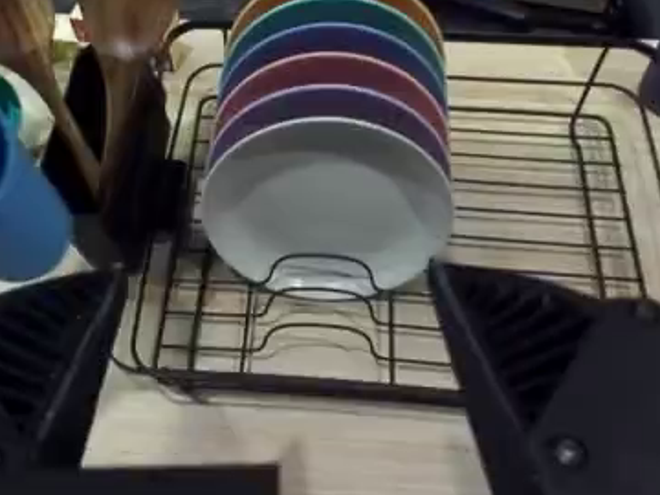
Compute the depth of the spot at (633, 294) in camera coordinates. (in centimetres)
55.9
Could you check which is nearer to the camera, the spot at (263, 349) or the spot at (552, 63)?
spot at (263, 349)
Can you see whether the spot at (22, 316) or the spot at (79, 156) is farther from the camera?
spot at (79, 156)
How far back from the lens is the spot at (435, 171)? (in centimetres)
43.9
